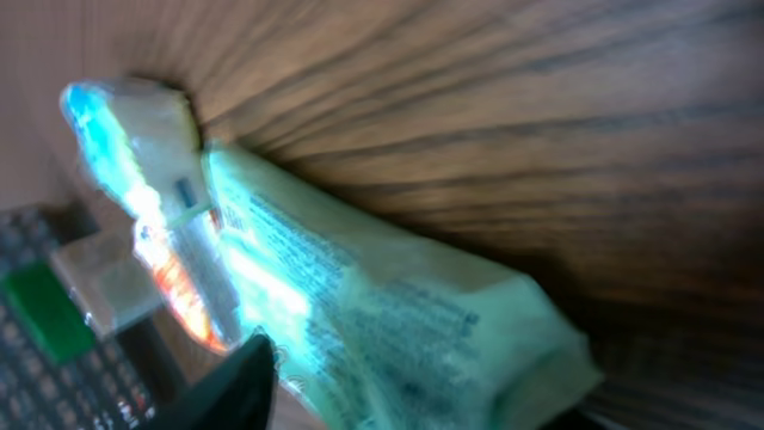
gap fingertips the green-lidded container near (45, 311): 23.9 cm
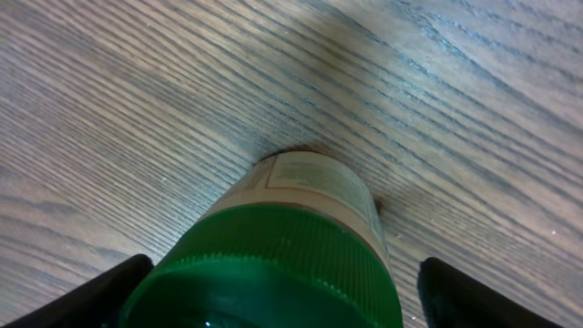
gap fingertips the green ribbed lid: 4.5 cm
